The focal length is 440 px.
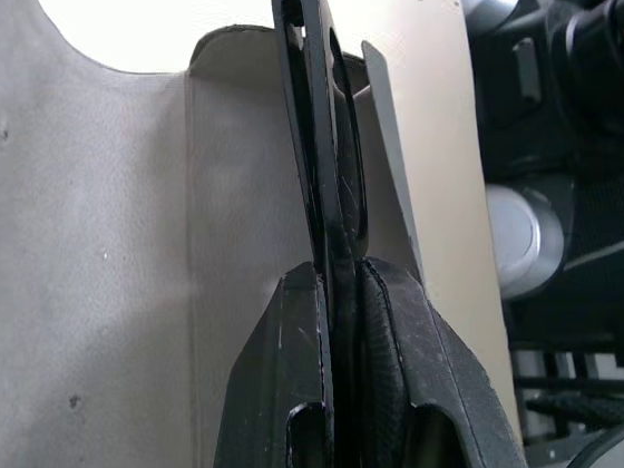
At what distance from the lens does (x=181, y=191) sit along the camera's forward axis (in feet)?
0.356

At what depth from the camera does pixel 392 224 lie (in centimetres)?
11.8

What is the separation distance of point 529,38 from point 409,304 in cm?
31.7

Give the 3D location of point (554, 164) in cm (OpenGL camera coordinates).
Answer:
(17.2, 4.9, -31.5)

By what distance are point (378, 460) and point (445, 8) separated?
169 millimetres

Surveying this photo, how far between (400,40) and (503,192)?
0.196 meters

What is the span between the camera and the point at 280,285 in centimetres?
8.6

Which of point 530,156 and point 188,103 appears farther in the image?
point 530,156

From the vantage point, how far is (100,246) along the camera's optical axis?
0.098m

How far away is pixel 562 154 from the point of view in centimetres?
30.7

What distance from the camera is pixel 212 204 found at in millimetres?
111

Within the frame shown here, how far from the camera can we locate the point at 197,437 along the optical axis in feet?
0.315

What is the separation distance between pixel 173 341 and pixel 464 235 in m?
0.098

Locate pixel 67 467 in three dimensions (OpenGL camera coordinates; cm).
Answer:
(-4.8, -4.6, -8.5)

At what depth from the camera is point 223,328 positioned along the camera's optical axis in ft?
0.341

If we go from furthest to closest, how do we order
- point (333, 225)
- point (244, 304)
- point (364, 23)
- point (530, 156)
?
point (530, 156)
point (364, 23)
point (244, 304)
point (333, 225)

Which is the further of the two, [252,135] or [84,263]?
[252,135]

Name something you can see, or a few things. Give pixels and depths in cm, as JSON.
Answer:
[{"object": "black thick-framed sunglasses", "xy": [327, 174], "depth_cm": 8.5}]
